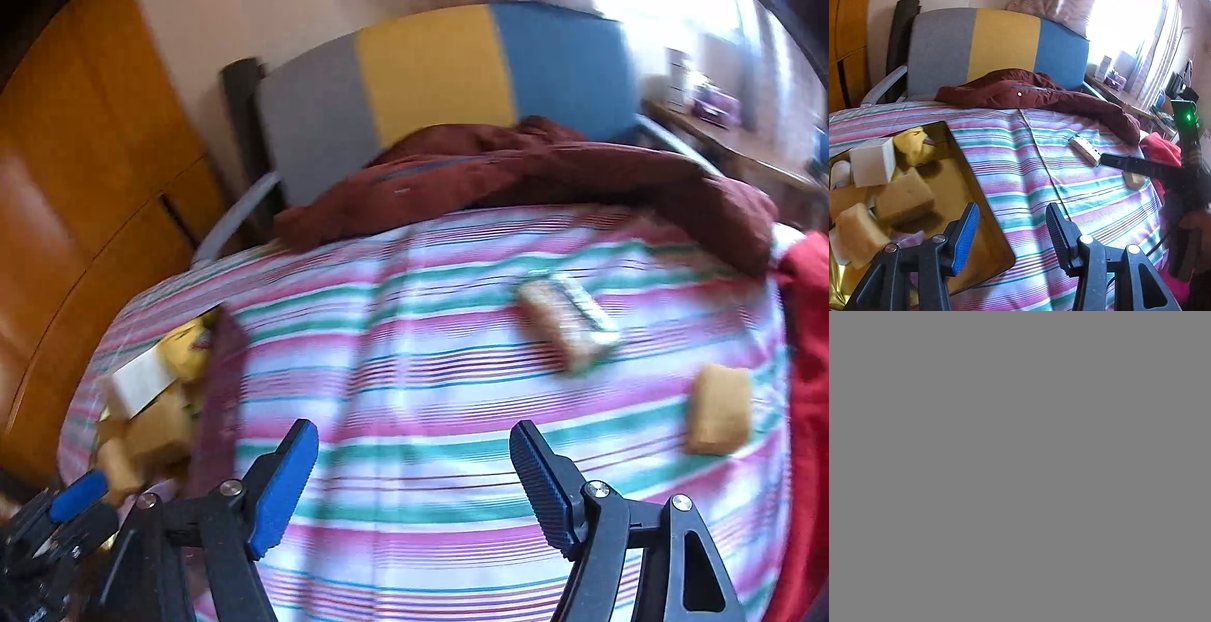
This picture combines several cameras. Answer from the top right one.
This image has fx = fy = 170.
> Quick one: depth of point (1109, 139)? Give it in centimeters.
51.9 cm.
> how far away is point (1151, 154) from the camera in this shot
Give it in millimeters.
455 mm.
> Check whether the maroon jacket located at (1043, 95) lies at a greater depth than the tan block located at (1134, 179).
Yes.
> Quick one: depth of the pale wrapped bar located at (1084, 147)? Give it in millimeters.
401 mm.
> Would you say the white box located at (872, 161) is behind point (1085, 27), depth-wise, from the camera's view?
No.
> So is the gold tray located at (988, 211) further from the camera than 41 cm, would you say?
No.
